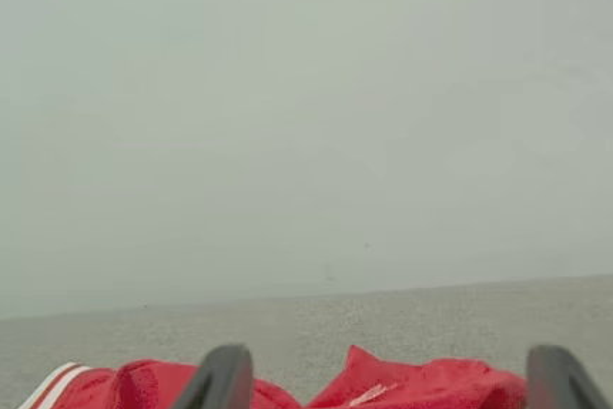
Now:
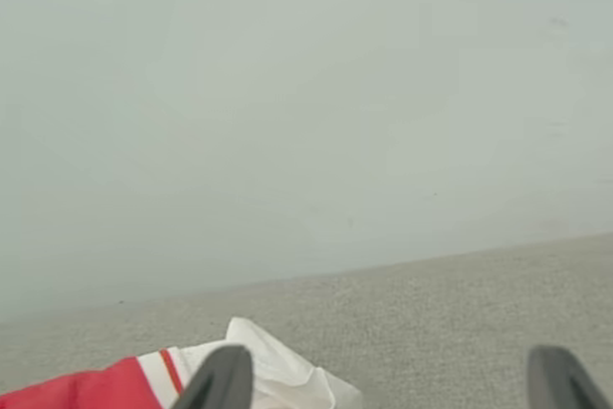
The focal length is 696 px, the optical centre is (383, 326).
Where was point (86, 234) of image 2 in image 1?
[116, 239]
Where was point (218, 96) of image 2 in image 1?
[251, 119]
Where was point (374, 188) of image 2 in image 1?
[391, 215]
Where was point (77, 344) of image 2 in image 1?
[104, 343]
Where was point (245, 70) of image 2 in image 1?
[278, 97]
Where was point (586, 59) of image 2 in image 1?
[599, 108]
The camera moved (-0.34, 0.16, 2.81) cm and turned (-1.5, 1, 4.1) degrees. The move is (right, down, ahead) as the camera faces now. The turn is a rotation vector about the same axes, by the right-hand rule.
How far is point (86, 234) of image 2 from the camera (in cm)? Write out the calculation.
Same point in image 1: (116, 239)
Lens distortion: small
Without the rotation = (116, 239) rotated by (1.5, -1, -4.1) degrees = (95, 240)
Parallax in x = 95 - 86 = 9 px, too small to triangulate
Depth by eye ≈ 59.6 cm
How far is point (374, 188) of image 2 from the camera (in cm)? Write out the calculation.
Same point in image 1: (391, 215)
Lens distortion: small
Without the rotation = (391, 215) rotated by (1.5, -1, -4.1) degrees = (370, 196)
Parallax in y = 196 - 188 = 8 px, too small to triangulate
Depth by eye ≈ 56.5 cm
